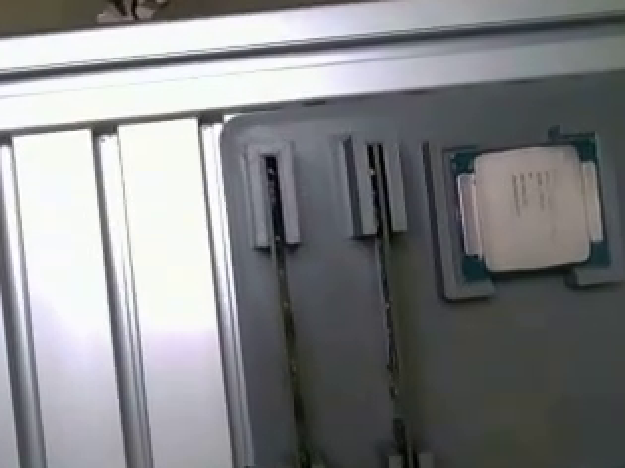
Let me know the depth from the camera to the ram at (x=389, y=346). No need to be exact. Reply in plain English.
About 11 inches from the camera.
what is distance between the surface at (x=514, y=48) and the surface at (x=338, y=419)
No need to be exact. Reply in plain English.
Looks like 6 inches.
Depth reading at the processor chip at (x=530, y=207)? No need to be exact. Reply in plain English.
Somewhere near 11 inches.
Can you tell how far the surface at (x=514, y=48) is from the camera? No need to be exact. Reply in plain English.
Approximately 12 inches.
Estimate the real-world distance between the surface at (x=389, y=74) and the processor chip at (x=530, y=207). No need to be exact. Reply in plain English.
About 3 inches apart.
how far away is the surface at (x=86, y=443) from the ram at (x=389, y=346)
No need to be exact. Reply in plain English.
5 inches or so.
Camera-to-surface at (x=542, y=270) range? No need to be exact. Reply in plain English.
Roughly 11 inches.
